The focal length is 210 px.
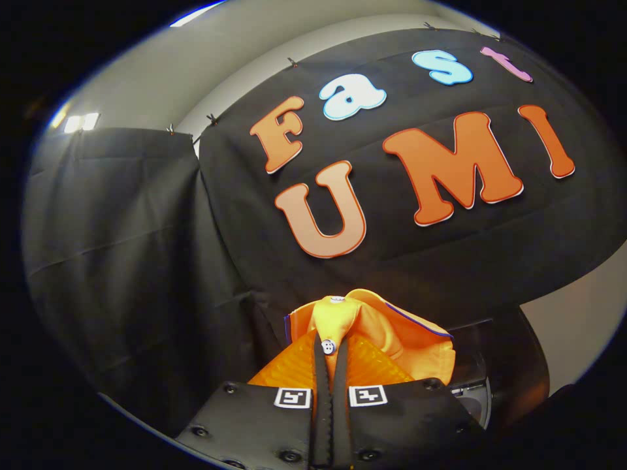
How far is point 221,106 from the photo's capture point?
1.19 metres

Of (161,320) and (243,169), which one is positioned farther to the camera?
(243,169)

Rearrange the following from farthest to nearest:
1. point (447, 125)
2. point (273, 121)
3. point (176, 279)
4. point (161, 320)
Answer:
point (273, 121) > point (176, 279) > point (161, 320) > point (447, 125)

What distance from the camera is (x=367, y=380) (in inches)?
2.99

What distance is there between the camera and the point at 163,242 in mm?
694

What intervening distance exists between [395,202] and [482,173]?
0.960ft

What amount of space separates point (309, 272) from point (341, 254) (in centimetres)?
17.9

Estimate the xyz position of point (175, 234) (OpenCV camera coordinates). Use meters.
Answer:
(-0.569, -0.008, 0.749)

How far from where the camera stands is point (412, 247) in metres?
0.60

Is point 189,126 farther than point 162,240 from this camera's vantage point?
Yes

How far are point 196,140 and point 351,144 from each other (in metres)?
1.02

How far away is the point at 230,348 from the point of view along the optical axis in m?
0.71

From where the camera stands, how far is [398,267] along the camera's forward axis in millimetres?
635

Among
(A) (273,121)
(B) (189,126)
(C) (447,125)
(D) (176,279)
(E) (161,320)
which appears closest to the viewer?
(C) (447,125)

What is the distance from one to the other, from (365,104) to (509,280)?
81.9 centimetres

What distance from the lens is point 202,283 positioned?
0.76 m

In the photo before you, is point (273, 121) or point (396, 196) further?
point (273, 121)

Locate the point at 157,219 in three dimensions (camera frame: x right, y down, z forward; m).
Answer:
(-0.637, -0.082, 0.701)

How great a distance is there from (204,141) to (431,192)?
1.19 meters

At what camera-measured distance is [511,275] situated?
0.44 m

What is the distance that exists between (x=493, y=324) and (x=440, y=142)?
72.1 centimetres

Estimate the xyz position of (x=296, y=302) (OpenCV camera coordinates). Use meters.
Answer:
(-0.075, 0.332, 0.877)

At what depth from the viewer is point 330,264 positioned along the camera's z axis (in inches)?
30.22
